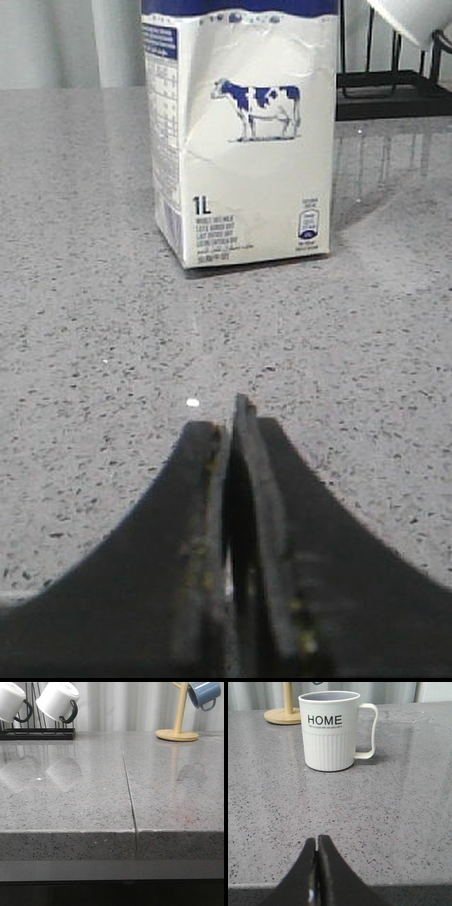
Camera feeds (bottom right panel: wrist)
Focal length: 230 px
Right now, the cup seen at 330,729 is 0.217 m from the gripper tips.
